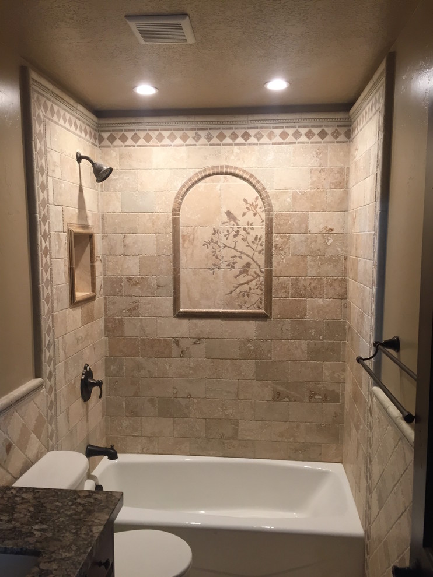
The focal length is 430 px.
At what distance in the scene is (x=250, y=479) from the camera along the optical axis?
2.90 metres

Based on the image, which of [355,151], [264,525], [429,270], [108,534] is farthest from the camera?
[355,151]

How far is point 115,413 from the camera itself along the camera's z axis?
3029mm

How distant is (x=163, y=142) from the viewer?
2.83 meters

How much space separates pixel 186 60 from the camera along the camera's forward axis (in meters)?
2.01

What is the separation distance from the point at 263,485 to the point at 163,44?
2.63 m

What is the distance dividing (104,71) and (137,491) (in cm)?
256

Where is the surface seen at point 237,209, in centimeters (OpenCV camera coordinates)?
(13, -51, 281)

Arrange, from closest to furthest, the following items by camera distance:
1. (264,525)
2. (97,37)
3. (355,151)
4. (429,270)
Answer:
1. (429,270)
2. (97,37)
3. (264,525)
4. (355,151)

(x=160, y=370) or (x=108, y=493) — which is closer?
(x=108, y=493)

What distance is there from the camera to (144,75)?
7.21 feet

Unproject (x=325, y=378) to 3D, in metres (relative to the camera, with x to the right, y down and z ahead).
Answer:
(0.72, 0.60, 2.86)

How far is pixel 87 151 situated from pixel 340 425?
7.90 ft

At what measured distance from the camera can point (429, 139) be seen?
1.07 m

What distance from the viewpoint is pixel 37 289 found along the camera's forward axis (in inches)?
81.5

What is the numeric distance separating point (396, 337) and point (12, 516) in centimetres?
147

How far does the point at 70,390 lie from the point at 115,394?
60 centimetres

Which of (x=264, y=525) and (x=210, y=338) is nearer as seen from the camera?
(x=264, y=525)

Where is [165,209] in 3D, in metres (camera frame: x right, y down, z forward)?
(-0.34, -0.52, 2.87)

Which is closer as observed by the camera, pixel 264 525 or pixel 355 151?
pixel 264 525

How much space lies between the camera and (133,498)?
2.88 metres

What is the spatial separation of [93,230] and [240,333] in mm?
1170

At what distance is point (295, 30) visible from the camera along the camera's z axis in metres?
1.72
